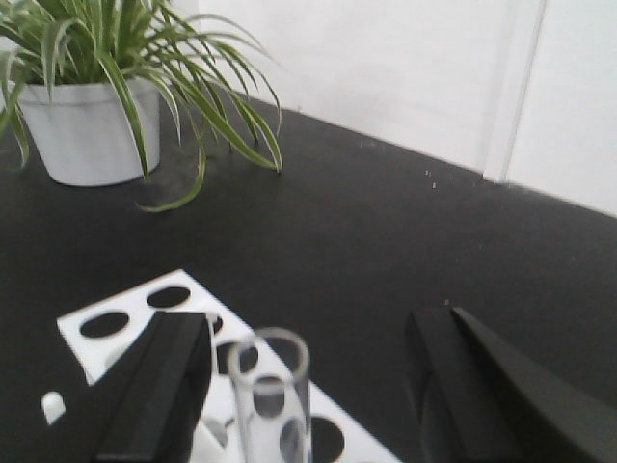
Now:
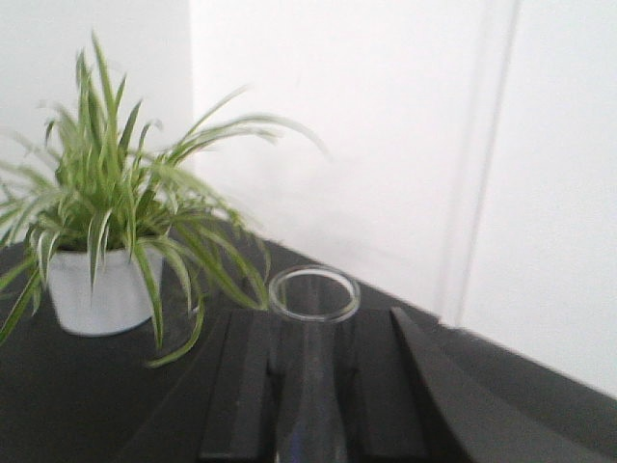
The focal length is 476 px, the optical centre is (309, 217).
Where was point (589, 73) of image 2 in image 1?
out of view
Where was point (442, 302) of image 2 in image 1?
[485, 155]
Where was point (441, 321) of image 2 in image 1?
[483, 176]
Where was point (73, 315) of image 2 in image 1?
[60, 164]
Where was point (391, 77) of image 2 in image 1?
out of view
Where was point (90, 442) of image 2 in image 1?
[72, 281]
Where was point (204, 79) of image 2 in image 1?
out of view
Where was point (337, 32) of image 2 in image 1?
out of view
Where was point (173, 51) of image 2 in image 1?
out of view
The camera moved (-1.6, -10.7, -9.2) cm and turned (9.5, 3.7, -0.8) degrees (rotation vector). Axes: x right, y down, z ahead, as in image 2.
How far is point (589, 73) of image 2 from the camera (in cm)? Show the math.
Match in image 1: out of view, so can't triangulate
Depth by eye ~ 55.6 cm
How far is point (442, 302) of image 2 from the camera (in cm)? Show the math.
Match in image 1: (485, 155)
Lens distortion: small
Corrected for the turn = (485, 155) rotated by (-9.5, -3.7, 0.8) degrees = (450, 237)
Disparity in y = 237 - 302 = -65 px
Pixels from centre = 237 - 217 = 20 px
Depth = (focal length * move down - pixels from centre * move ahead) / disparity = (476 * (-10.7) - 20 * (-9.2)) / (-65) = (-5093.2 - (-184)) / (-65) = -4909.2 / (-65) = 75.5 cm
